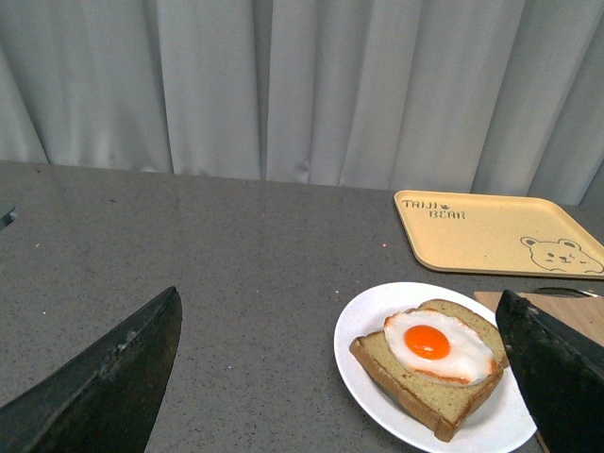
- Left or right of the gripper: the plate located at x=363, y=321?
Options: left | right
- right
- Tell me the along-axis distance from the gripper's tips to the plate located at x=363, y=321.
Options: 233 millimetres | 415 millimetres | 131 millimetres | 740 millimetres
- 233 millimetres
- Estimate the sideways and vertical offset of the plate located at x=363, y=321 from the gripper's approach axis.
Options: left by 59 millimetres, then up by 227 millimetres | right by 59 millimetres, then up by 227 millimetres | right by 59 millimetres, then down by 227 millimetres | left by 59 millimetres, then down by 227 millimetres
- right by 59 millimetres, then down by 227 millimetres
